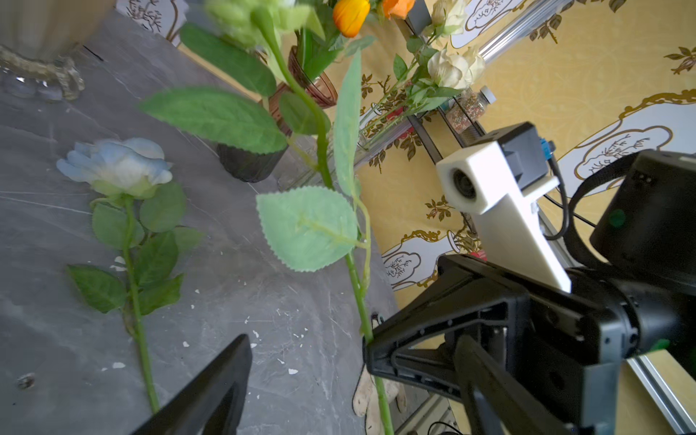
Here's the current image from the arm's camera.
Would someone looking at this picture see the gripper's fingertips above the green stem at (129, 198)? no
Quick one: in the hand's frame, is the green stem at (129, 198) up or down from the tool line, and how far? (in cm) down 2.4 centimeters
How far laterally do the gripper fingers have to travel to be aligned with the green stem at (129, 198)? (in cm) left 25.0 centimeters
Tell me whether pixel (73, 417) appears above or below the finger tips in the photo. below
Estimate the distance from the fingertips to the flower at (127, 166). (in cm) 30.0 centimeters
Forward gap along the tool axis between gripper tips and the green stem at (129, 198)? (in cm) 18.9 centimeters
